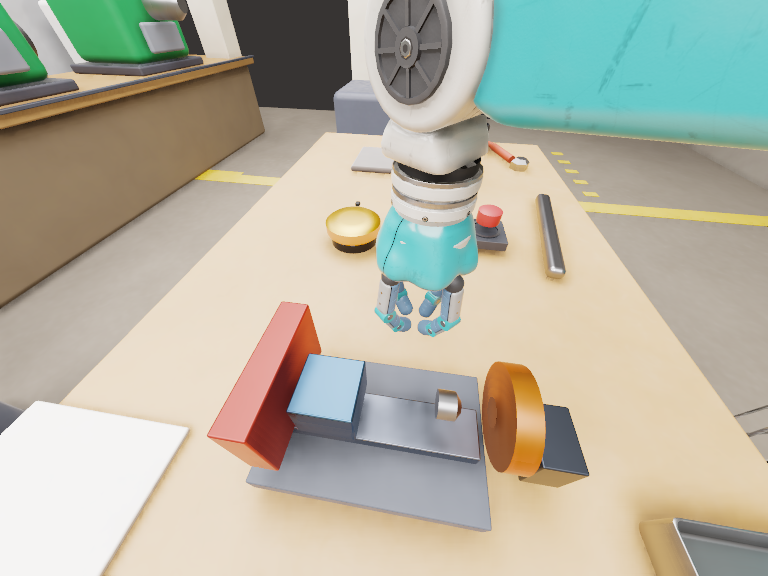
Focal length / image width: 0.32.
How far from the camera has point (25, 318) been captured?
1.423m

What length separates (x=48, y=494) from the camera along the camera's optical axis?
0.286 meters

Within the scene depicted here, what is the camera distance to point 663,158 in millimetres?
3144

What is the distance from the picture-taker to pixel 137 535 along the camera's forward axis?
27.1cm

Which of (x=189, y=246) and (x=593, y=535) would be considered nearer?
(x=593, y=535)

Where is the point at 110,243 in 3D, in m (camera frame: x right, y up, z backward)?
(-1.912, 0.311, -1.886)

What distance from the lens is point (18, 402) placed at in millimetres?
1120

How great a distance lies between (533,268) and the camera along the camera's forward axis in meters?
0.563

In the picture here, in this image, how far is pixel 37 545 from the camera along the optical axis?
25.9cm

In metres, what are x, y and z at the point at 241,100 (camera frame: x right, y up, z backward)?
(-1.633, 2.149, -3.091)

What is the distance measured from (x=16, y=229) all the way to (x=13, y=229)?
1.1cm

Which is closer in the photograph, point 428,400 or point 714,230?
point 428,400

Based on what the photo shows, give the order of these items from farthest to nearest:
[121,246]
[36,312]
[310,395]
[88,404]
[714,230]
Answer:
[714,230], [121,246], [36,312], [88,404], [310,395]

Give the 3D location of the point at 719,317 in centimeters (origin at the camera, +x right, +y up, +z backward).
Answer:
(184.2, -16.2, -148.1)

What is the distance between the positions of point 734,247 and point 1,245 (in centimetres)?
456.5

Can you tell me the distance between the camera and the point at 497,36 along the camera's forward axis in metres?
0.098

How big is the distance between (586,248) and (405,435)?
23.67 inches

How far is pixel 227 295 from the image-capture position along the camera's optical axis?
0.500m

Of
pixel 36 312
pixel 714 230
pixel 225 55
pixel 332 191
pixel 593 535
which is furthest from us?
pixel 225 55

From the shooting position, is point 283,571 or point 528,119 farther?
point 283,571

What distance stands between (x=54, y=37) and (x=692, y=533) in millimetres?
5395

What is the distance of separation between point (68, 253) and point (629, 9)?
8.633ft

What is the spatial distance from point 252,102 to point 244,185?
152.4cm
